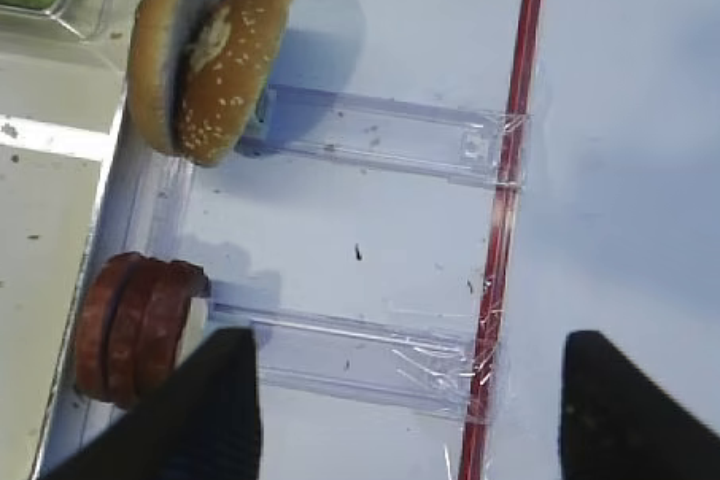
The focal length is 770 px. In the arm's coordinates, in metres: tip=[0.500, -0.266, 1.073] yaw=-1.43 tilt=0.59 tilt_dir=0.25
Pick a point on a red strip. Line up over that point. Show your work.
Red strip: at (504, 210)
Spot straight below the gripper: (443, 353)
Gap right in the picture ≈ 0.030 m
Gap up in the picture ≈ 0.070 m
Picture right, in the arm's axes = (cos(yaw), sin(yaw)) = (cos(-1.43), sin(-1.43)) = (0.140, -0.990)
Picture up, in the arm's axes = (-sin(yaw), cos(yaw)) = (0.990, 0.140)
Move = gap right × picture right + gap up × picture up = 0.030 × (0.140, -0.990) + 0.070 × (0.990, 0.140) = (0.073, -0.020) m
Target = tip + move = (0.500, -0.266) + (0.073, -0.020) = (0.573, -0.286) m
Length of the move = √(0.073² + (-0.020)²) = 0.076 m
Lined up already (within 0.02 m)? 0.076 ≥ 0.02, so no
